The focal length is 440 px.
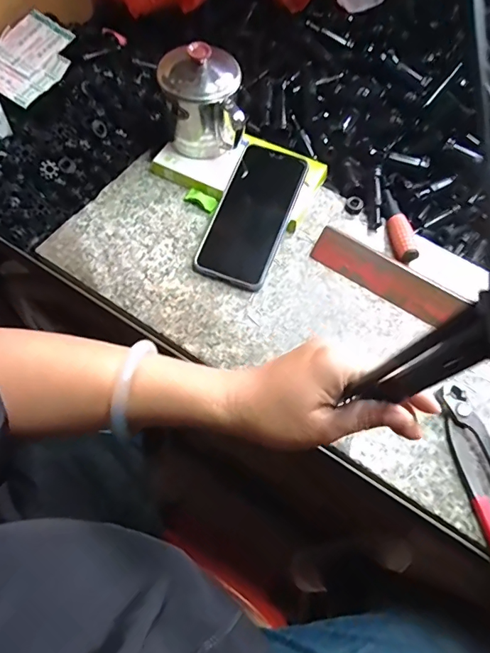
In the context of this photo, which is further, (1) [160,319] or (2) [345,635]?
(2) [345,635]

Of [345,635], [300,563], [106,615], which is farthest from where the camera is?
[300,563]

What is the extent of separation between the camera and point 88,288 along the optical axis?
0.441 meters

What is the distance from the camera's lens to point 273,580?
954 millimetres

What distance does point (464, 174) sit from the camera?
0.497 metres

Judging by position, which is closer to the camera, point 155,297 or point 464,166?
point 155,297

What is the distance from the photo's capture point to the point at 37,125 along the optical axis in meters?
0.535

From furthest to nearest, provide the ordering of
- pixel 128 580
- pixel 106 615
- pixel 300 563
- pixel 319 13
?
1. pixel 300 563
2. pixel 319 13
3. pixel 128 580
4. pixel 106 615

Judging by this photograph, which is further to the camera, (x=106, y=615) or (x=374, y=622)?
(x=374, y=622)

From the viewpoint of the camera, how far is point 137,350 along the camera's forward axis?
0.298 m

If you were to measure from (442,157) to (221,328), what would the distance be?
1.058 ft

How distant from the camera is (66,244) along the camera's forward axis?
0.461m

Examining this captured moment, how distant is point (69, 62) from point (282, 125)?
0.270 metres

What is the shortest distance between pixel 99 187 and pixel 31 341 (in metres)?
0.271

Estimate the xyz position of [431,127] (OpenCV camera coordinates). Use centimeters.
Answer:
(21.6, -23.0, 50.9)

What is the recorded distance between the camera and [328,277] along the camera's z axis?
0.463 m

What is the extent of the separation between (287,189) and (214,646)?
1.391 ft

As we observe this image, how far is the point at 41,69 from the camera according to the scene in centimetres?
52.1

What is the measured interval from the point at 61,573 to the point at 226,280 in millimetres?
284

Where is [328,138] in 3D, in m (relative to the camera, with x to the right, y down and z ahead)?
(0.095, -0.214, 0.502)

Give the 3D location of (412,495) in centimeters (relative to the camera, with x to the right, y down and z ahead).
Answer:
(13.8, 13.9, 36.2)

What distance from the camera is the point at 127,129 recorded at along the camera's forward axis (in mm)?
533

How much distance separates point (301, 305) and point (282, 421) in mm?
200
